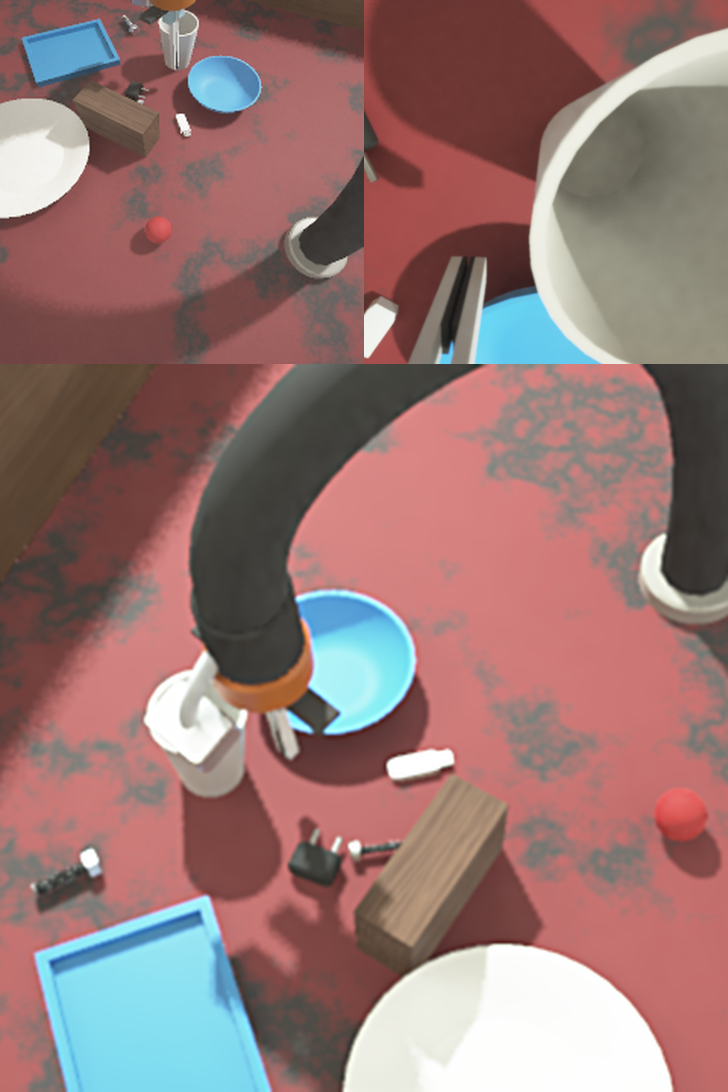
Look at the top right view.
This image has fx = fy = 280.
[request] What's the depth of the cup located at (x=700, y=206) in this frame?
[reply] It's roughly 107 millimeters from the lens.
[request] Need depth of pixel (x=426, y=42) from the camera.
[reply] It's 117 millimeters away.
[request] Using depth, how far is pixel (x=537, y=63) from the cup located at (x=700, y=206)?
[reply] approx 87 millimeters
